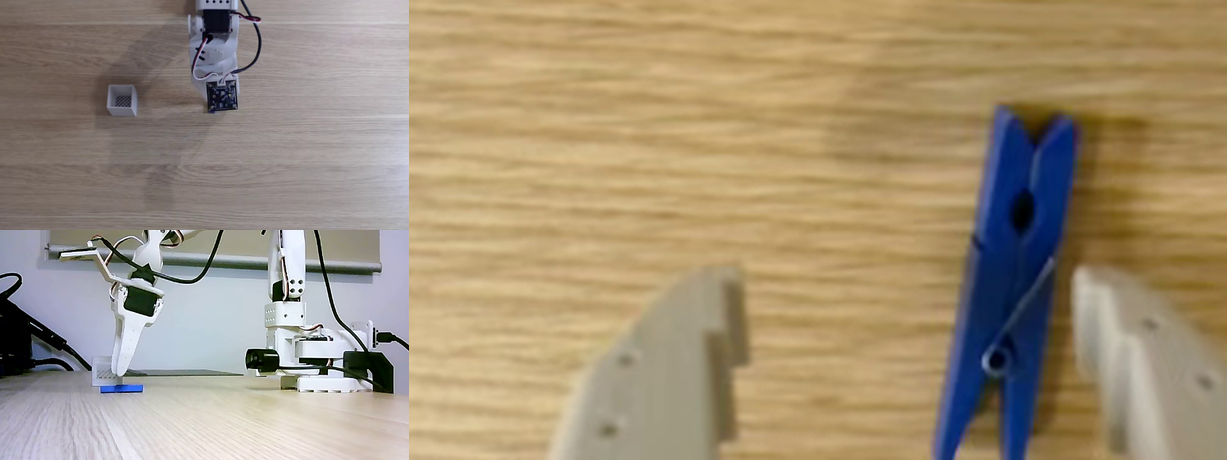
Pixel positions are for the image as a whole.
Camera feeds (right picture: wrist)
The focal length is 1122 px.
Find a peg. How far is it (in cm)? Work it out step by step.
Position in the image: (1008, 287)
Opposite edges: (960, 286), (1052, 302)
Span in pixels = sqrt((1052 - 960)^2 + (302 - 286)^2) = 93 px
Physical span ≈ 1.1 cm
Depth = focal length * physical span / span in pixels = 1122 * 1.1 / 93 = 13.3 cm
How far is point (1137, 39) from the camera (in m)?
0.126
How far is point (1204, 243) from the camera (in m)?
0.130
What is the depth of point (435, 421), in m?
0.138
